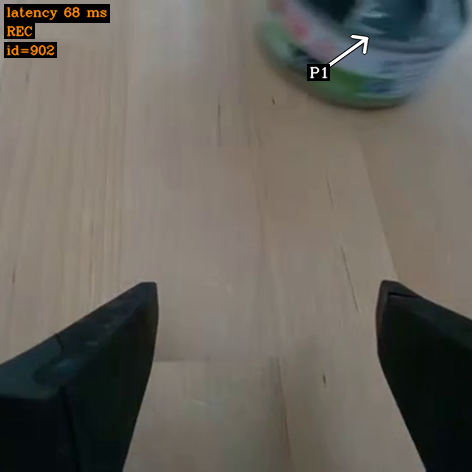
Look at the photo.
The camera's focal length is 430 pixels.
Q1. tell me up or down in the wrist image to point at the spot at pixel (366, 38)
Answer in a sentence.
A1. Camera frame says up.

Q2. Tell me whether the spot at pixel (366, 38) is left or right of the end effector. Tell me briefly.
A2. right

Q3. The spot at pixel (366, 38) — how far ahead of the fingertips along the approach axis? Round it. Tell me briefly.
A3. 8 centimetres along the approach axis.

